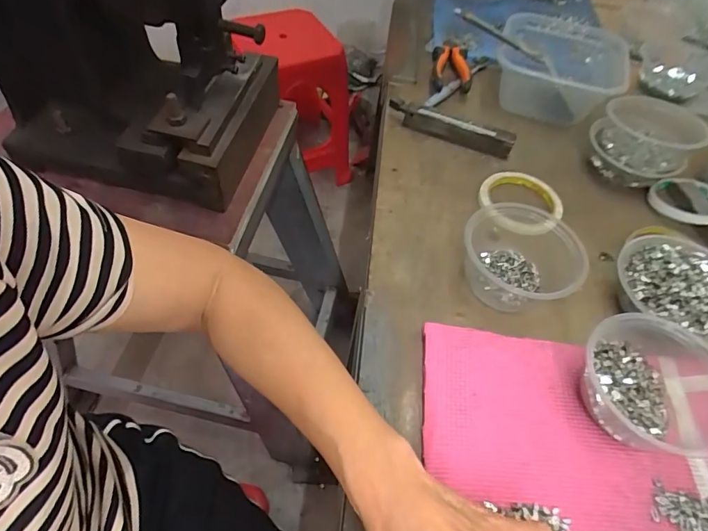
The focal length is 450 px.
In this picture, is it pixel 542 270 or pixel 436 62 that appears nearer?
pixel 542 270

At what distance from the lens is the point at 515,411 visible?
1.300ft

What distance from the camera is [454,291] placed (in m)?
0.476

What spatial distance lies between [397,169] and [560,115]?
270 mm

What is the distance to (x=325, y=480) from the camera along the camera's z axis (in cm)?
98.9

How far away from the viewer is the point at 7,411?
8.43 inches

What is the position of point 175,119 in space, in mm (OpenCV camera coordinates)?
(-201, -165, 494)

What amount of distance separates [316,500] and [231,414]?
279 millimetres

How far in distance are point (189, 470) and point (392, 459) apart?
1.094 ft

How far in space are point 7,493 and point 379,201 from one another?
16.65 inches

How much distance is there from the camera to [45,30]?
1.535ft

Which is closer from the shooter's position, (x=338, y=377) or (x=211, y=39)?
(x=338, y=377)

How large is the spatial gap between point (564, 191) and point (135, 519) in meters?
0.610

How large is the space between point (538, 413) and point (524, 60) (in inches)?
19.81

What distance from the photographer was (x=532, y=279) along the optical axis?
490 millimetres

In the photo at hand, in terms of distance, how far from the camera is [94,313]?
0.886ft

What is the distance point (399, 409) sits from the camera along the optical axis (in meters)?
0.399

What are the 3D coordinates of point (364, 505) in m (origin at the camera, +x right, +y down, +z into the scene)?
(0.006, 0.149, 0.279)

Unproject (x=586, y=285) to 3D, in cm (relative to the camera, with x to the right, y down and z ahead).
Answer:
(24.5, 2.1, 48.9)

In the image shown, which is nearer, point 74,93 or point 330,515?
point 74,93

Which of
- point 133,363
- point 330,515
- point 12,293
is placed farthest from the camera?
point 133,363

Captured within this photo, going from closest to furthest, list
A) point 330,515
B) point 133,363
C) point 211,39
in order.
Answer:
point 211,39
point 330,515
point 133,363

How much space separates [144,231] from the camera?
31.9 cm
